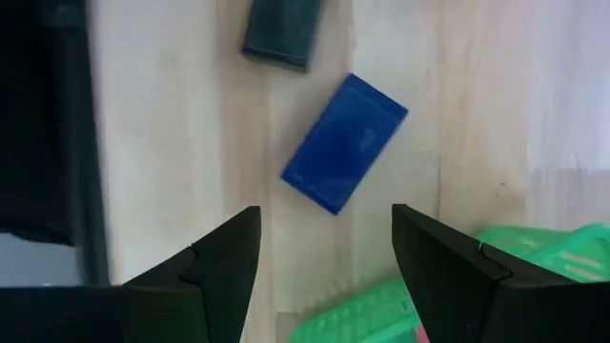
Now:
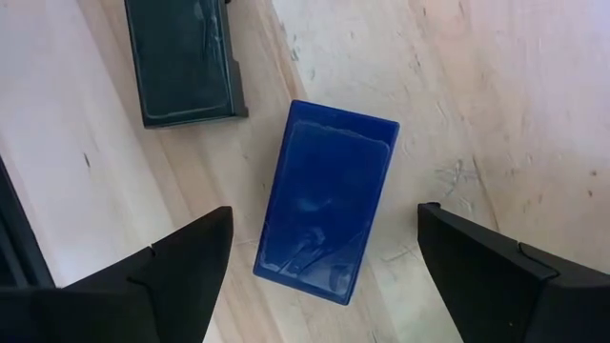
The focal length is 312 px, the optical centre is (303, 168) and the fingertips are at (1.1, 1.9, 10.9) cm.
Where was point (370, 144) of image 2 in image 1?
[387, 117]
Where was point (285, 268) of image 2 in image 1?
[305, 181]
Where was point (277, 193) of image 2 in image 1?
[315, 132]
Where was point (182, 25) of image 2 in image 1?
out of view
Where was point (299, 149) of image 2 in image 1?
[345, 104]
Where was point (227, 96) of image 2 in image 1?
[306, 53]
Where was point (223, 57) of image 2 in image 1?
[313, 26]
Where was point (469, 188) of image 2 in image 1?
[431, 170]
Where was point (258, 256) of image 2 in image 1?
[287, 169]
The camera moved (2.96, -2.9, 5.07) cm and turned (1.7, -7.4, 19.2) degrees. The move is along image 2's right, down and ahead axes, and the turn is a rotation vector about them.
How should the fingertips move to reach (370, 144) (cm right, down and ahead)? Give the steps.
Match in image 1: (387, 117)
Lens distortion: small
Without the rotation = (387, 117) rotated by (-1.7, 7.4, -19.2) degrees = (410, 92)
Disparity in y = 92 − 144 = -52 px
Pixels from centre = 92 − 168 = -76 px
Depth = (focal length × move down − pixels from centre × move ahead) ÷ disparity = (312 × (-2.9) − (-76) × 5.07) ÷ (-52) = (-904.8 − (-385.32)) ÷ (-52) = -519.48 ÷ (-52) = 10.0 cm
Right of the camera = (x − centre x) × depth ÷ focal length = (370 − 303) × 10.0 ÷ 312 = 2.1 cm
Down from the camera = (y − centre y) × depth ÷ focal length = (144 − 168) × 10.0 ÷ 312 = -0.8 cm
Offset = (right, down, depth) − fingertips = (2.1, -0.8, 10.0) − (1.1, 1.9, 10.9) = (1.0, -2.7, -0.9) cm
Would the fingertips close on that exact spot? no
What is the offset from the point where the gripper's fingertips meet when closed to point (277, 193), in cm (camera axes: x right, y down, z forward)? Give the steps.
Match in image 1: (315, 132)
Lens distortion: small
Without the rotation = (315, 132) rotated by (-1.7, 7.4, -19.2) degrees = (344, 132)
Disparity in x = 344 − 277 = 67 px
Pixels from centre = 344 − 303 = 41 px
Depth = (focal length × move right − pixels from centre × move ahead) ÷ disparity = (312 × 2.96 − 41 × 5.07) ÷ 67 = (923.52 − 207.87) ÷ 67 = 715.65 ÷ 67 = 10.7 cm
Right of the camera = (x − centre x) × depth ÷ focal length = (277 − 303) × 10.7 ÷ 312 = -0.9 cm
Down from the camera = (y − centre y) × depth ÷ focal length = (193 − 168) × 10.7 ÷ 312 = 0.9 cm
Offset = (right, down, depth) − fingertips = (-0.9, 0.9, 10.7) − (1.1, 1.9, 10.9) = (-2.0, -1.0, -0.2) cm
Would the fingertips close on that exact spot? maybe
